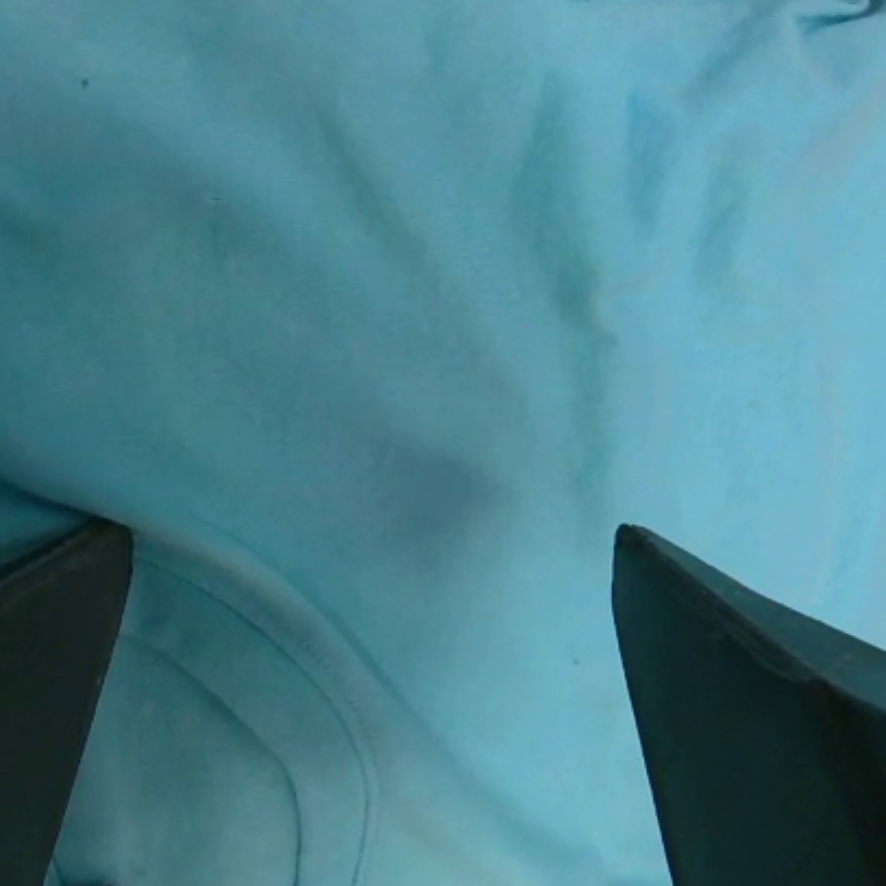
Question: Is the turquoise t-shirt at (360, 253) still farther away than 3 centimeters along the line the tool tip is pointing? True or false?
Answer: True.

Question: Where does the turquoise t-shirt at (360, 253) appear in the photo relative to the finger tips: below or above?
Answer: Above.

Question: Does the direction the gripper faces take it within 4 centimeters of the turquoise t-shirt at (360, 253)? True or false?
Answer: True.

